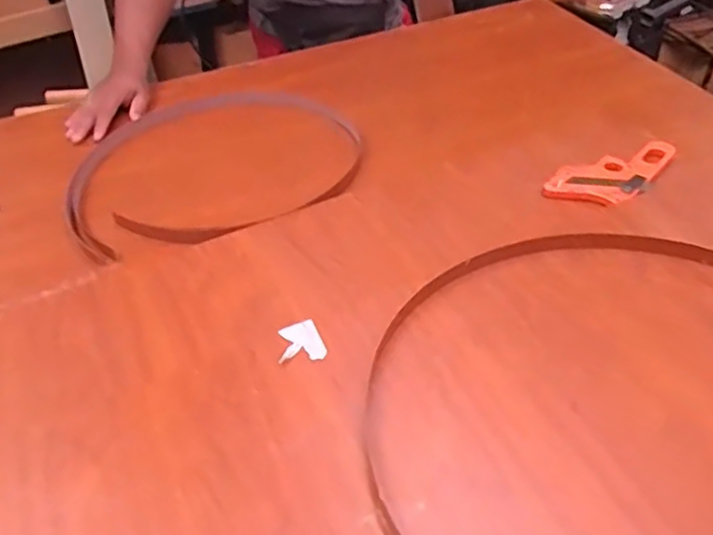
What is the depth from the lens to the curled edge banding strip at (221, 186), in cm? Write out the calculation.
Opposite edges: (68, 226), (356, 129)
Real size across the line of sight ≈ 41.3 cm
Size in pixels = sqrt((356 - 68)^2 + (226 - 129)^2) = 304 px
Focal length ≈ 680 px
Distance from the camera = focal length * real size / size in pixels = 680 * 41.3 / 304 = 92.4 cm
